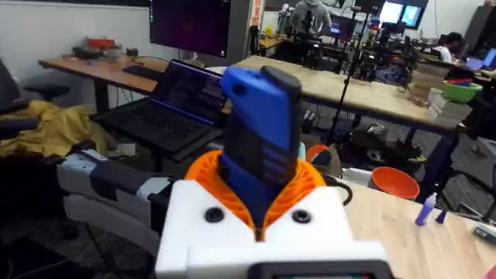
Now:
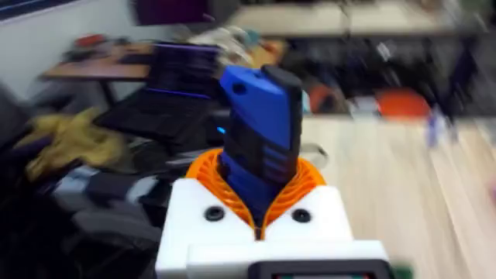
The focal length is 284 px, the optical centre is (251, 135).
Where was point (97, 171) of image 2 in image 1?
[105, 158]
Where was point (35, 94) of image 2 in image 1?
[26, 78]
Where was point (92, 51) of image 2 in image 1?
[101, 53]
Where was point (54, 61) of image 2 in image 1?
[59, 53]
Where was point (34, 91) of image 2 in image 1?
[27, 74]
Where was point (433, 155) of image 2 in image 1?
[422, 235]
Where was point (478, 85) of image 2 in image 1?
[449, 184]
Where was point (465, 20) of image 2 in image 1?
[449, 122]
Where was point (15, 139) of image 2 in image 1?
out of view
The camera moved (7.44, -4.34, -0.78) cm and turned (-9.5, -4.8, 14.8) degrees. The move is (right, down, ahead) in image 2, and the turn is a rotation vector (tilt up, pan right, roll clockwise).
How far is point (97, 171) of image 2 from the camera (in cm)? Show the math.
In image 1: (105, 158)
Lens distortion: small
Corrected for the turn = (105, 158) rotated by (9.5, 4.8, -14.8) degrees = (139, 143)
Shift in x = 139 - 97 = 42 px
Pixels from centre = 139 - 251 = -112 px
Depth = (focal length * move right - pixels from centre * move ahead) / shift = (284 * 7.44 - (-112) * (-0.78)) / 42 = (2112.96 - 87.36) / 42 = 2025.6 / 42 = 48.2 cm
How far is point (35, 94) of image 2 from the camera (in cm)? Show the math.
In image 1: (26, 78)
Lens distortion: small
Corrected for the turn = (26, 78) rotated by (9.5, 4.8, -14.8) degrees = (44, 89)
Shift in x = 44 - 35 = 9 px, too small to triangulate
Depth ≈ 174.3 cm
